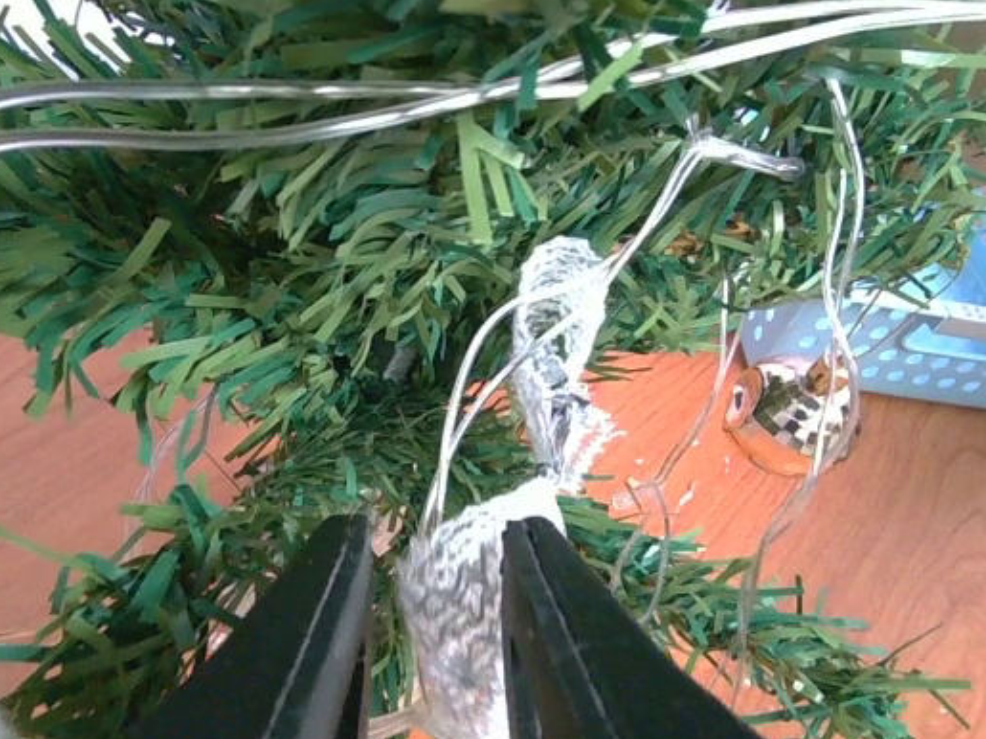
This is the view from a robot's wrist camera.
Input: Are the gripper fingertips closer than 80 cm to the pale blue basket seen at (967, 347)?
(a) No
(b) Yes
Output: b
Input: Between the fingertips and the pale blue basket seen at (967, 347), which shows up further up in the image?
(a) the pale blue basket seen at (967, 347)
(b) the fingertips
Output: a
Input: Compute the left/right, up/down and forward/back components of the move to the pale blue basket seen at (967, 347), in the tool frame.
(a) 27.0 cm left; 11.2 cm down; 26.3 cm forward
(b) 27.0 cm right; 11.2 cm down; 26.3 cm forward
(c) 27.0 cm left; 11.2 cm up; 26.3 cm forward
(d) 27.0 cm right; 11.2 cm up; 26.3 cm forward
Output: b
